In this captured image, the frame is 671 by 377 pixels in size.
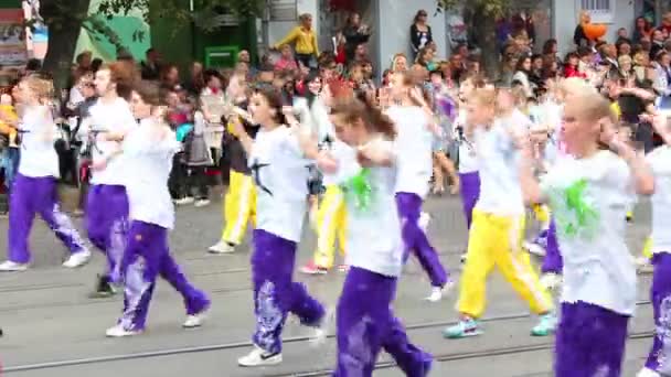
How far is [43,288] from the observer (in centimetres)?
1184

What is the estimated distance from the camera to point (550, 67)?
71.9 feet

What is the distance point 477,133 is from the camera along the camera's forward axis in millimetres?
9531

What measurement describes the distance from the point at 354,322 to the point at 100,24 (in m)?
12.2

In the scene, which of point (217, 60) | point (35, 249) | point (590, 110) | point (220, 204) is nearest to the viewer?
point (590, 110)

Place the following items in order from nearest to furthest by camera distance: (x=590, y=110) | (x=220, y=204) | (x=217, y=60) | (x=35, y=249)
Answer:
(x=590, y=110) → (x=35, y=249) → (x=220, y=204) → (x=217, y=60)

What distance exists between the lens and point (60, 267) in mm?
12977

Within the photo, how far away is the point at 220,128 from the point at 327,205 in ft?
20.5

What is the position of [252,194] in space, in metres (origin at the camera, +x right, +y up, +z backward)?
(-0.82, -0.06, -13.69)

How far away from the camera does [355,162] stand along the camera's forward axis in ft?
24.4

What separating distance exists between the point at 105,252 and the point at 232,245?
8.97ft

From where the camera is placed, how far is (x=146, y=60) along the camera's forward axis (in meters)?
20.6

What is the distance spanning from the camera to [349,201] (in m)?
7.43

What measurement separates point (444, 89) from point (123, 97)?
30.5 ft

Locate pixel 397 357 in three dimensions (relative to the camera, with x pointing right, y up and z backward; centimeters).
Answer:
(34, -92, -755)

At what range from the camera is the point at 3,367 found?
877cm

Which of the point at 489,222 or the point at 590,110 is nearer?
the point at 590,110

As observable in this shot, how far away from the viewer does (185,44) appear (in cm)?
2295

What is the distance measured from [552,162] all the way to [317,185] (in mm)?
4778

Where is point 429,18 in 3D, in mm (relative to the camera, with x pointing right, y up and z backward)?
(1660, 2999, -24531)

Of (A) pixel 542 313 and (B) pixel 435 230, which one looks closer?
(A) pixel 542 313

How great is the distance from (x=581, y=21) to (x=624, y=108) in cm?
1512

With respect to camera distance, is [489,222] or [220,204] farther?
[220,204]
